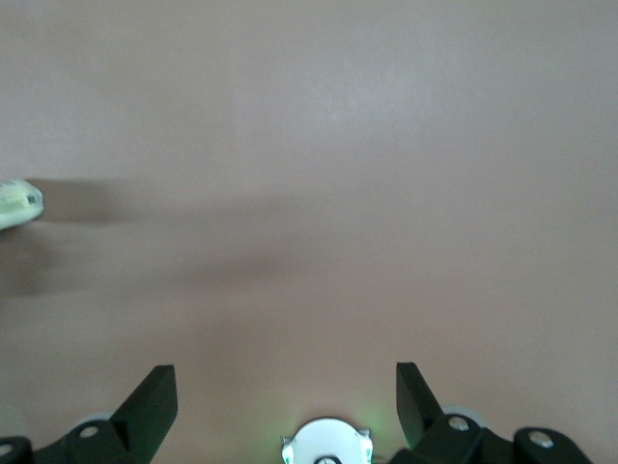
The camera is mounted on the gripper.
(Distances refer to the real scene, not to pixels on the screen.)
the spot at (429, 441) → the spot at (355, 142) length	57.7 cm.
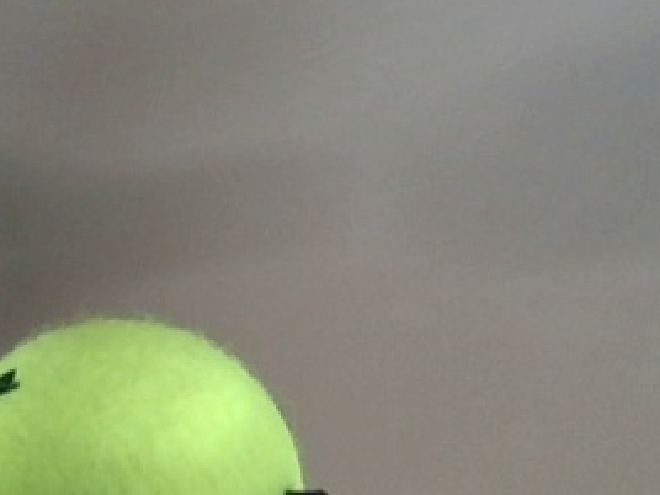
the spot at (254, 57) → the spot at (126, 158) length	5.2 cm.
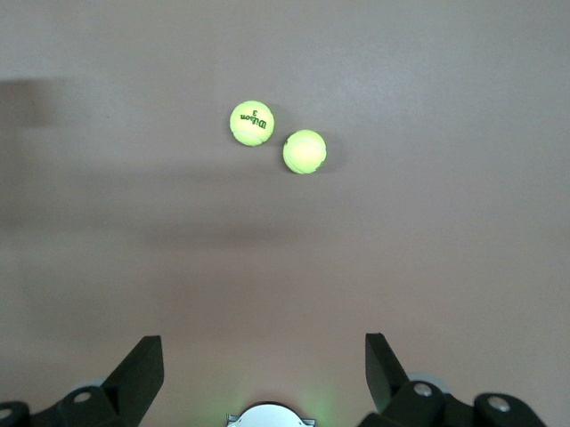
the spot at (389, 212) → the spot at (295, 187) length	16.9 cm.
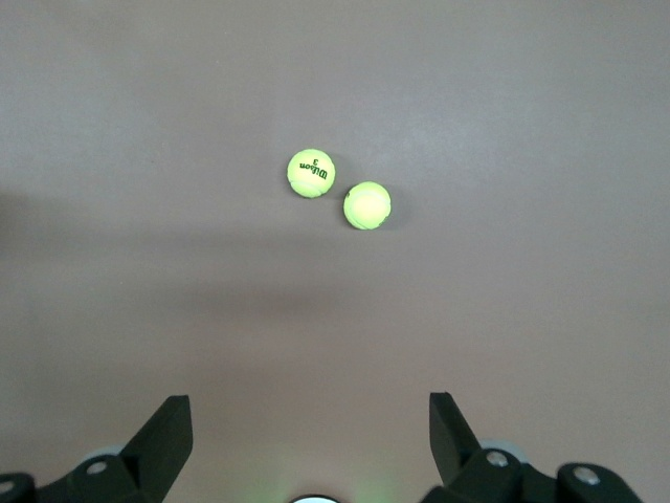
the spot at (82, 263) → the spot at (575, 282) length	79.0 cm.
